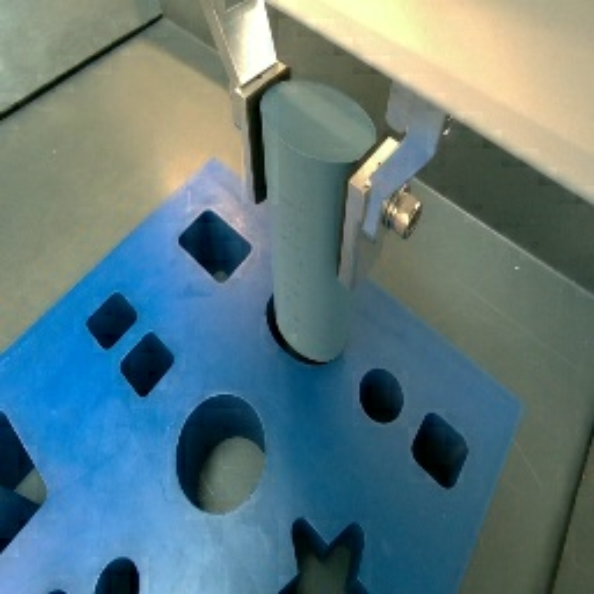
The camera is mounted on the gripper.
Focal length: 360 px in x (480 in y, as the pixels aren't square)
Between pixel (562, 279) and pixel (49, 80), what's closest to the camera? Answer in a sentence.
Pixel (562, 279) is the nearer one.
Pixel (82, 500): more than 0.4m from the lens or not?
No
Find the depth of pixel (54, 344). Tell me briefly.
Maybe 0.201m.
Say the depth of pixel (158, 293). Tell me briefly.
Somewhere near 0.216m.
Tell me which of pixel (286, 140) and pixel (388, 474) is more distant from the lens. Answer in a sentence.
Pixel (388, 474), it's more distant.
